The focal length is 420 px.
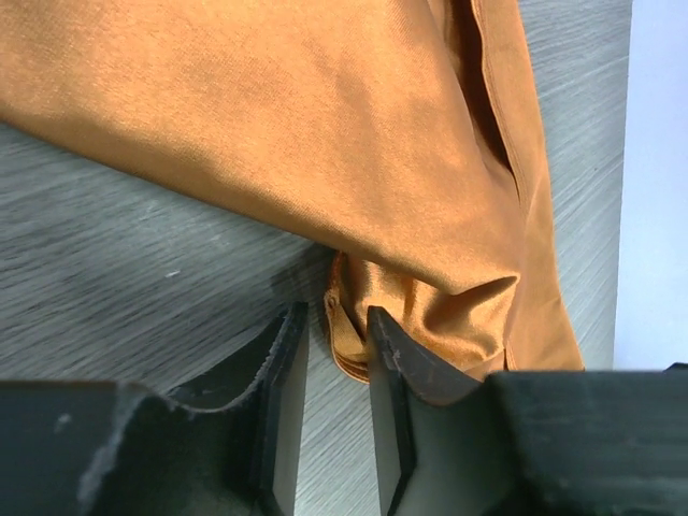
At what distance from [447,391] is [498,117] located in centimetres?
16.5

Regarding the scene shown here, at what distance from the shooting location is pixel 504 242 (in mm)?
153

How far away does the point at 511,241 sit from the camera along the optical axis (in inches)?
6.23

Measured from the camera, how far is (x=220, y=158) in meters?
0.099

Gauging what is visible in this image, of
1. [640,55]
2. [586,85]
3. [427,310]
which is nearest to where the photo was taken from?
[427,310]

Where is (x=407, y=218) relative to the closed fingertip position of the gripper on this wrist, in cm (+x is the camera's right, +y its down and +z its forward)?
(2.2, -3.1, -2.3)

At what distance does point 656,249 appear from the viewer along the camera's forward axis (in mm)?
443

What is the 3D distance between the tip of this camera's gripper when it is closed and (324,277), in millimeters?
16

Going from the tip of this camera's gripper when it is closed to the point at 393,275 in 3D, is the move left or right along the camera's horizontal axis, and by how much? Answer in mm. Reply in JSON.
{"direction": "right", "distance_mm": 22}

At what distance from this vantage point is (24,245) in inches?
3.77

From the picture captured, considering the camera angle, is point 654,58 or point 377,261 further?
point 654,58

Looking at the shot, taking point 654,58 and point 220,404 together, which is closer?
point 220,404

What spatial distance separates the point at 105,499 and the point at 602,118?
400mm

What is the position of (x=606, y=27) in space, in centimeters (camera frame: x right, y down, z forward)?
(19.7, -17.5, 31.4)

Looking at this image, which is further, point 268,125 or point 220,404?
point 268,125

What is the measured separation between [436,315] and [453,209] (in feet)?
0.165

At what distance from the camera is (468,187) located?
141 mm

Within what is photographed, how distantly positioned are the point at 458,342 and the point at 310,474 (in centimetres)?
8.1

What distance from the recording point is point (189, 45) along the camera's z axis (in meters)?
0.096

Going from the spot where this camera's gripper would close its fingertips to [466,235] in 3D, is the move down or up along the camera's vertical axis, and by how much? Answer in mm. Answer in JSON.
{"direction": "up", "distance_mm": 26}

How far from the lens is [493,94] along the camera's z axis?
0.645 ft

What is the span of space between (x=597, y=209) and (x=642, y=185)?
10.4 centimetres

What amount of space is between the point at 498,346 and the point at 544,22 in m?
0.198

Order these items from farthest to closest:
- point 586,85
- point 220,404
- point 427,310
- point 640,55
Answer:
1. point 640,55
2. point 586,85
3. point 427,310
4. point 220,404

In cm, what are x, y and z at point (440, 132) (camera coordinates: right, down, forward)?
(3.0, -4.1, 13.5)

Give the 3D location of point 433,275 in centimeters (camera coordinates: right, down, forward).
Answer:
(2.8, 0.5, 13.4)

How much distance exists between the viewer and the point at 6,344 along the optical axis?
96 millimetres
